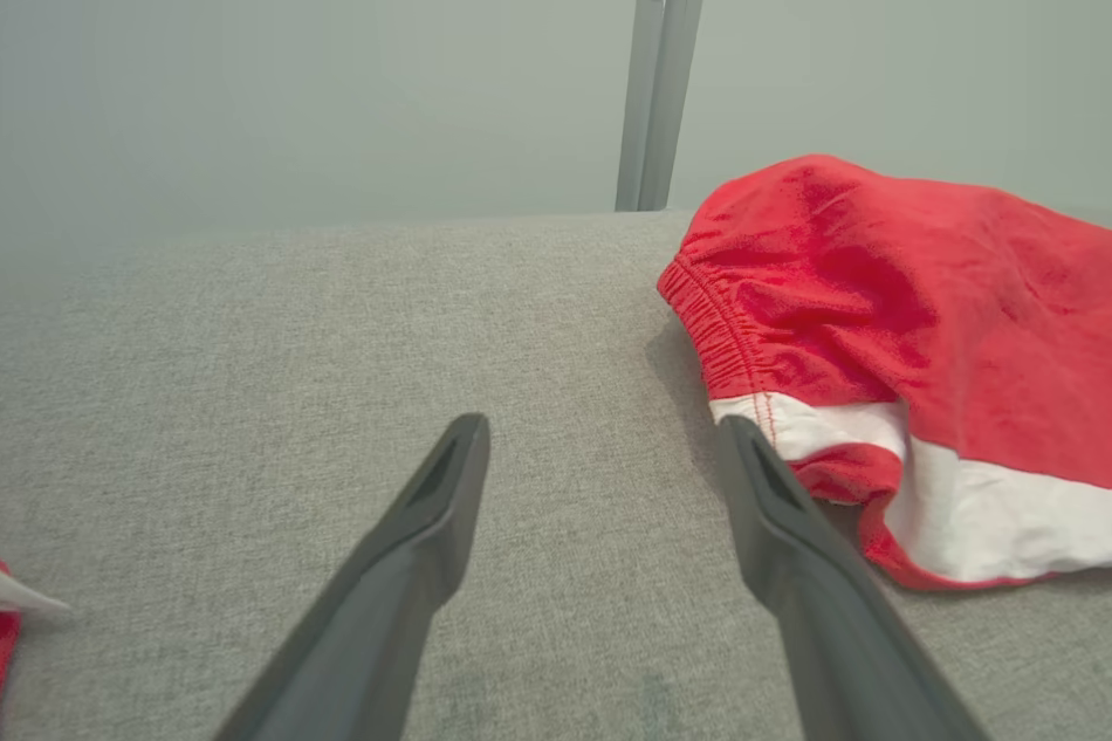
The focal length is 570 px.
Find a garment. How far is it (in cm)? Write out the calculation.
Pixel: (915, 314)
Opposite edges: (791, 160), (1102, 565)
Apparent size = sqrt((1102 - 791)^2 + (565 - 160)^2) = 511 px
Real size ≈ 17.2 cm
Depth = focal length * real size / apparent size = 570 * 17.2 / 511 = 19.2 cm
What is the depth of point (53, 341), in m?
0.236
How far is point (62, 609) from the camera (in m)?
0.137
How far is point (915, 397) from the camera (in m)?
0.166
